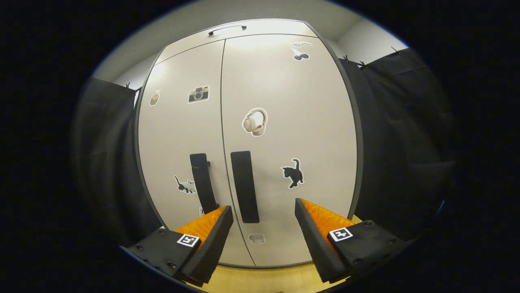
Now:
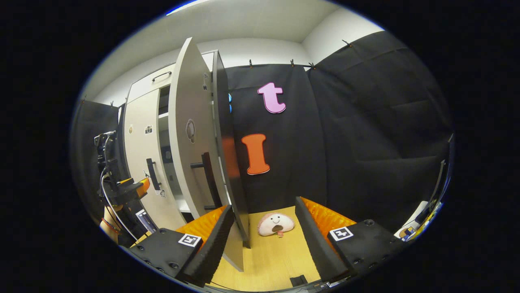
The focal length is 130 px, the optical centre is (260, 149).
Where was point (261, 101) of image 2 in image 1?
hidden
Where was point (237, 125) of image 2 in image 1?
hidden
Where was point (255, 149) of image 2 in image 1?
hidden
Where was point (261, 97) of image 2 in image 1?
hidden
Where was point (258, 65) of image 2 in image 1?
hidden
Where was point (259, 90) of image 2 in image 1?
hidden
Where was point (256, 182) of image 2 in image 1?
hidden
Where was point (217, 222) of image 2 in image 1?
on the gripper
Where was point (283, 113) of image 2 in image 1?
hidden
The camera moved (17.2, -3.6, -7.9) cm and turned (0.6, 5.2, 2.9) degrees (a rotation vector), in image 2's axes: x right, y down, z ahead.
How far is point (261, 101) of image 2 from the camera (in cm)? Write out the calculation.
In image 1: hidden, so can't triangulate
Depth ≈ 91.9 cm
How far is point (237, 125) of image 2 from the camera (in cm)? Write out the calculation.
In image 1: hidden, so can't triangulate
Depth ≈ 89.8 cm
